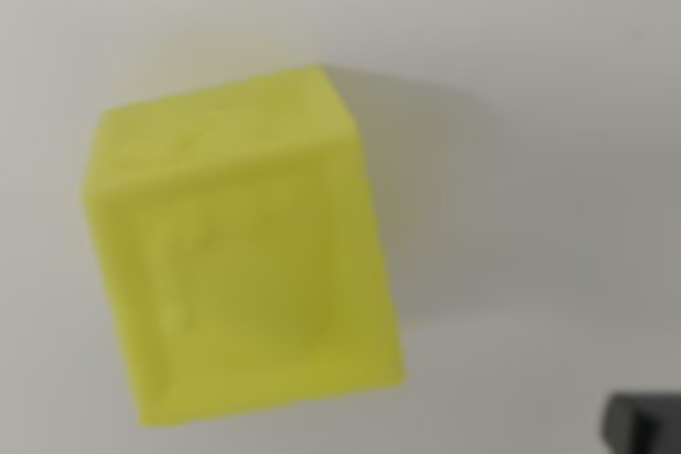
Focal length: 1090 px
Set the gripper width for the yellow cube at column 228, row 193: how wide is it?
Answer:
Approximately 5.4 cm
